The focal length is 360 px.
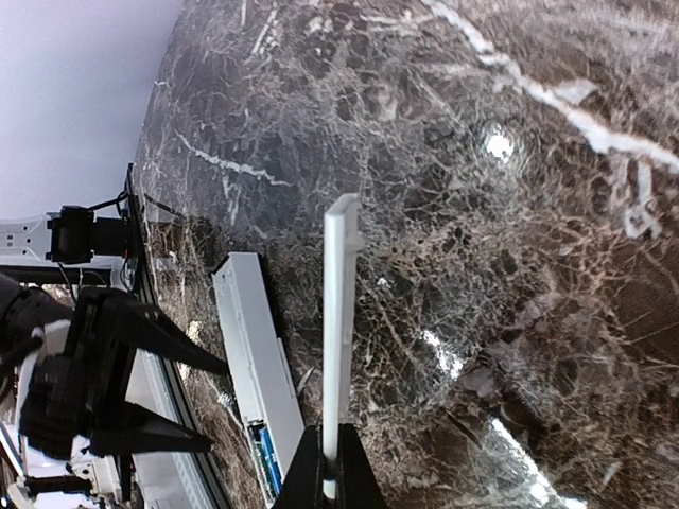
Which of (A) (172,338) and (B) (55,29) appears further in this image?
(B) (55,29)

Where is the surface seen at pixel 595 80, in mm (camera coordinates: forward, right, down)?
(79, 79, -52)

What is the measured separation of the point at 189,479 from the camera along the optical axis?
32.2 cm

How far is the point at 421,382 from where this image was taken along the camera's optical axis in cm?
12.5

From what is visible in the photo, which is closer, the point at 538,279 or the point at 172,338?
the point at 538,279

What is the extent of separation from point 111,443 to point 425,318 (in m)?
0.191

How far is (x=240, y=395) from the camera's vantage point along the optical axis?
0.183m

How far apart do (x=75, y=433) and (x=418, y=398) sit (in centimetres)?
13.3

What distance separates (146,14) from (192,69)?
29.5 centimetres

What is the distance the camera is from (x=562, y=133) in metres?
0.089

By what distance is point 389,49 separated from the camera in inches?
5.56

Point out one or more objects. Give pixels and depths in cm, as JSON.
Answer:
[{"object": "battery cover", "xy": [341, 318], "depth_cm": 7.5}]

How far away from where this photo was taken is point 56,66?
466 millimetres

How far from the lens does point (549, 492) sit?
0.082 m

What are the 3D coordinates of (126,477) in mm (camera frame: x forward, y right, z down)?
(742, -541, 594)

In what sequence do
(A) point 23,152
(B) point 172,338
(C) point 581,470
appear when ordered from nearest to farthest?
1. (C) point 581,470
2. (B) point 172,338
3. (A) point 23,152

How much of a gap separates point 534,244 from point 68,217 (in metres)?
0.565

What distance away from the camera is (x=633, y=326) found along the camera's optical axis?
0.072 m
